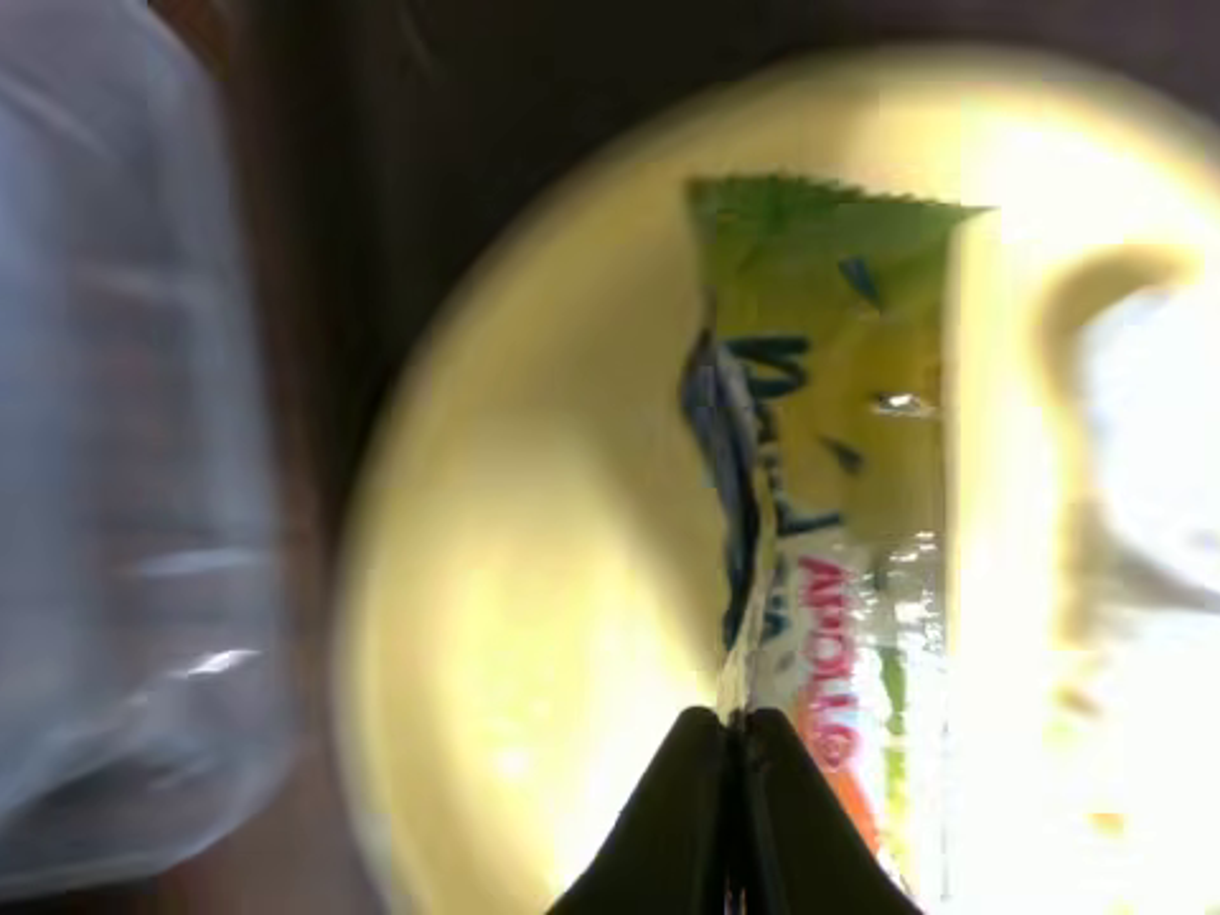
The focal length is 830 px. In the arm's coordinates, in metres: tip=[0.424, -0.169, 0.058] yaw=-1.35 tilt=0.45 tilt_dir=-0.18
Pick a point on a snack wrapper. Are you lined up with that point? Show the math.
Snack wrapper: at (832, 509)
Where the gripper would land: (662, 639)
Error right in the image: about 0.029 m
Error up in the image: about 0.023 m
Image right, in the arm's axes = (cos(yaw), sin(yaw)) = (cos(-1.35), sin(-1.35)) = (0.219, -0.976)
Image up, in the arm's axes = (-sin(yaw), cos(yaw)) = (0.976, 0.219)
Move = error right * image right + error up * image up = 0.029 * (0.219, -0.976) + 0.023 * (0.976, 0.219) = (0.029, -0.023) m
New position = tip + move = (0.424, -0.169) + (0.029, -0.023) = (0.453, -0.192) m
Length of the move = sqrt(0.029^2 + (-0.023)^2) = 0.037 m
Lined up (within 0.02 m)? 0.037 >= 0.02, so no
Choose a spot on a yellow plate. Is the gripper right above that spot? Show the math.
Yellow plate: at (514, 636)
Where the gripper would land: (662, 639)
Error right in the image: about -0.025 m
Error up in the image: about 0.002 m
Image right, in the arm's axes = (cos(yaw), sin(yaw)) = (cos(-1.35), sin(-1.35)) = (0.219, -0.976)
Image up, in the arm's axes = (-sin(yaw), cos(yaw)) = (0.976, 0.219)
Move = error right * image right + error up * image up = -0.025 * (0.219, -0.976) + 0.002 * (0.976, 0.219) = (-0.004, 0.025) m
New position = tip + move = (0.424, -0.169) + (-0.004, 0.025) = (0.420, -0.144) m
Length of the move = sqrt((-0.004)^2 + 0.025^2) = 0.025 m
Lined up (within 0.02 m)? 0.025 >= 0.02, so no
